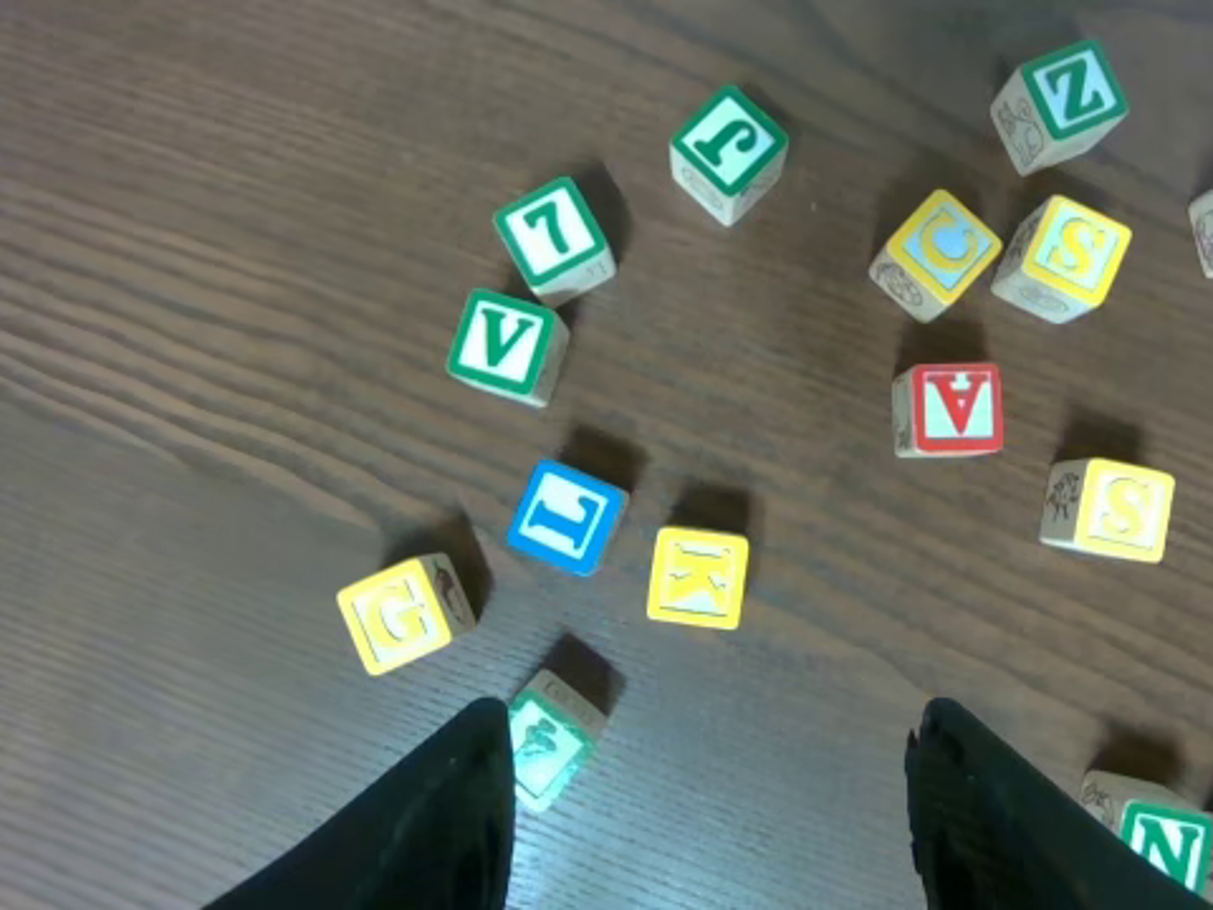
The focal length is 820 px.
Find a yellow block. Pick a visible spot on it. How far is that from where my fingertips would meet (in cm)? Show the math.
Where the fingertips would meet: at (697, 746), depth ≈ 9.5 cm
Yellow block: at (703, 557), depth ≈ 26.6 cm
Ahead = object depth - fingertip depth = 26.6 - 9.5 = 17.1 cm
Right of the fingertips ≈ 0.0 cm
Down from the fingertips ≈ -0.1 cm
Total distance = sqrt(ahead^2 + right^2 + down^2) = sqrt(17.1^2 + 0.0^2 + (-0.1)^2) = 17.1 cm
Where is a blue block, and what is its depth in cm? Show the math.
Pixel: (567, 516)
Opposite edges: (548, 563), (586, 475)
Apparent size = sqrt((586 - 548)^2 + (563 - 475)^2) = 96 px
Physical size ≈ 3.1 cm
Depth = focal length * physical size / apparent size = 820 * 3.1 / 96 = 26.5 cm
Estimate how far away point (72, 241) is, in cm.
30.2
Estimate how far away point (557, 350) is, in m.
0.284
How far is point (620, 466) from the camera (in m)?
0.298
